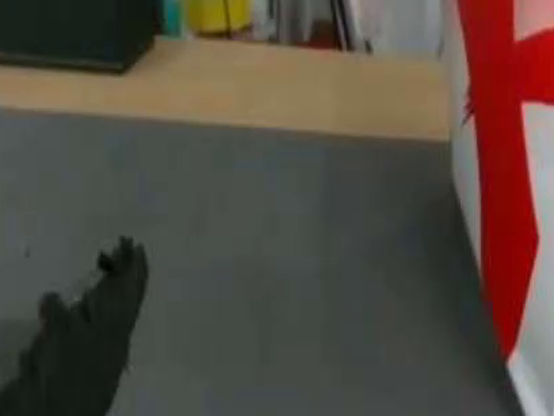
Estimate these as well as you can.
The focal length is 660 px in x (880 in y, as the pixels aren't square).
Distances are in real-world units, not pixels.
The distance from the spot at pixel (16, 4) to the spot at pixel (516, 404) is sixty-two centimetres.
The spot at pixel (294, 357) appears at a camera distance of thirty-nine centimetres.
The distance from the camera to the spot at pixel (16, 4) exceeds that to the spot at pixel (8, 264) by twenty-nine centimetres.
